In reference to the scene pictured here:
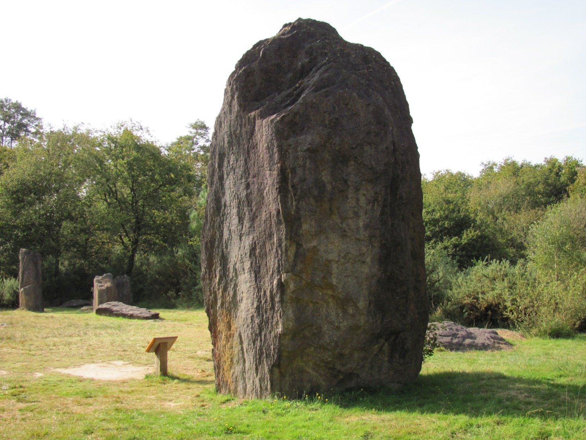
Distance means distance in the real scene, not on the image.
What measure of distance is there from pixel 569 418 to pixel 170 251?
2533 centimetres

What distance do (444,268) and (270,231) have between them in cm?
1240

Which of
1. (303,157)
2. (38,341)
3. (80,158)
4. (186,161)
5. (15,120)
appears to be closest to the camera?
(303,157)

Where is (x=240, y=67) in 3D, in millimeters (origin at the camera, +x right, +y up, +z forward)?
(-762, 2193, 7234)

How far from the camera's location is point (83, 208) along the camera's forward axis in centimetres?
2856

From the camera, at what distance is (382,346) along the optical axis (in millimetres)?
6333

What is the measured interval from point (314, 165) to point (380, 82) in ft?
6.00

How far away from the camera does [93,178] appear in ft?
95.4

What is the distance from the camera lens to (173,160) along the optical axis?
30575mm

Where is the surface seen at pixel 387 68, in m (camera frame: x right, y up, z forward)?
(1.36, 2.18, 7.23)

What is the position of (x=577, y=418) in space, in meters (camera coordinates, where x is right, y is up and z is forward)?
(2.69, -1.88, 4.75)

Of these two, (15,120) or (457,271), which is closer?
(457,271)

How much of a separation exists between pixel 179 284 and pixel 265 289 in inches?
820

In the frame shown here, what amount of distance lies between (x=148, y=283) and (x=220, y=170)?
68.6ft

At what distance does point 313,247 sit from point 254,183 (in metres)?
1.24

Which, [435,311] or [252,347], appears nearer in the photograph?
[252,347]

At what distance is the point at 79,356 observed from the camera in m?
10.3

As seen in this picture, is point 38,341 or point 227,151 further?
point 38,341

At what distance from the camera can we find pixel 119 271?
27762 millimetres

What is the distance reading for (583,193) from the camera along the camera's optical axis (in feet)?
101

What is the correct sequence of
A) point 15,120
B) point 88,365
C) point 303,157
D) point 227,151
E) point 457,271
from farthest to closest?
point 15,120 > point 457,271 > point 88,365 > point 227,151 > point 303,157

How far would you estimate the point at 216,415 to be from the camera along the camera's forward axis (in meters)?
5.83

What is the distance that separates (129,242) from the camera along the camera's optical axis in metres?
30.6
